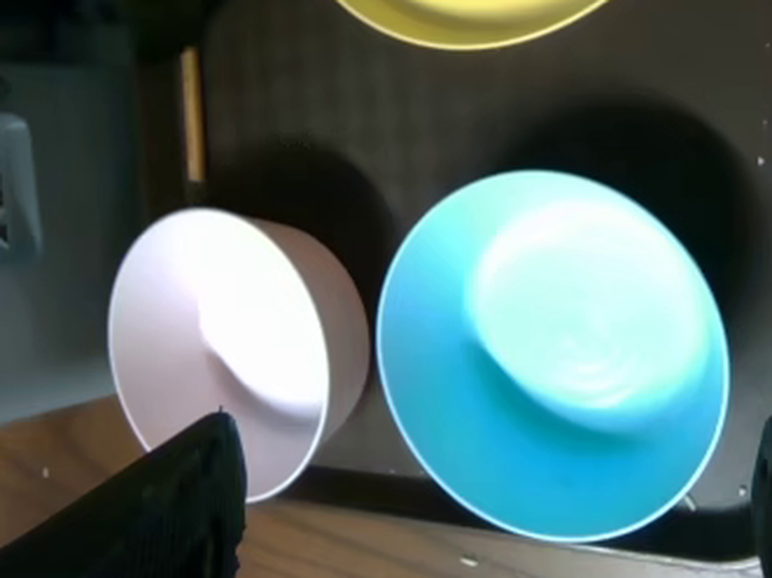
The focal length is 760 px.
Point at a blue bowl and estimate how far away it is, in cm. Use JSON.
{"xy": [551, 332], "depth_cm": 28.1}
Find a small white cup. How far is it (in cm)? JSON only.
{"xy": [241, 339], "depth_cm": 35.0}
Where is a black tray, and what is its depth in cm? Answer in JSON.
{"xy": [661, 101], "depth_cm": 26.6}
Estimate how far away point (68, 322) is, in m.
0.341
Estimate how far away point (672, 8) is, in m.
0.263
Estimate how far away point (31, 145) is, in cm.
33.3
